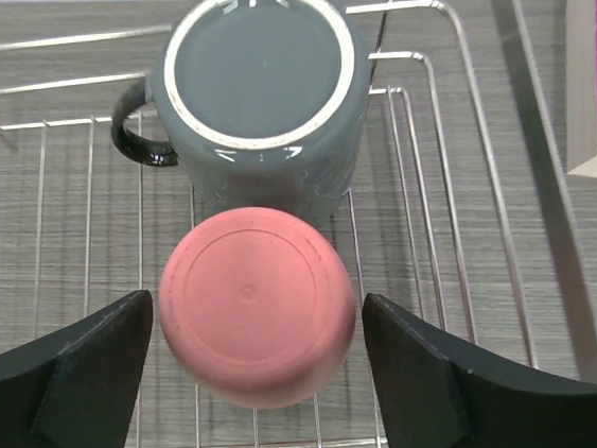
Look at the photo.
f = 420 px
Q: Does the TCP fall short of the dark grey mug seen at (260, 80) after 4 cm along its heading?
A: Yes.
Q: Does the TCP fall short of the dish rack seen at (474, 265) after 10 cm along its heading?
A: No.
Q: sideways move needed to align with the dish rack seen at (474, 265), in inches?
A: Looks like 5.0 in to the right.
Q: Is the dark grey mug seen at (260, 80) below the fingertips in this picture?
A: No.
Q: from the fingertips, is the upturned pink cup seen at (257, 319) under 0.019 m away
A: No.
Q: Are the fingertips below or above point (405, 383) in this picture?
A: In the picture, the fingertips are above point (405, 383).
